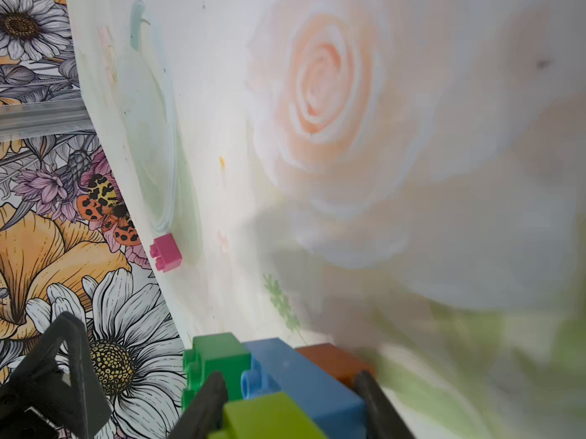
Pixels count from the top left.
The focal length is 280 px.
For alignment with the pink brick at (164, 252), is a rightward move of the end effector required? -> no
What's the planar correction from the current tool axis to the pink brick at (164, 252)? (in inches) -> 5.5 inches to the left, then 3.1 inches down
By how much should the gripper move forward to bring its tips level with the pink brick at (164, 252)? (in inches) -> 7.8 inches
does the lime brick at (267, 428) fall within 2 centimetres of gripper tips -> no
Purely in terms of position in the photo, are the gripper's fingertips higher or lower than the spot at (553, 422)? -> higher
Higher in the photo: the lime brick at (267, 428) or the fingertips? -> the fingertips
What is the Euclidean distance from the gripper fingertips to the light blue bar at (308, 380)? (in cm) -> 0.9 centimetres
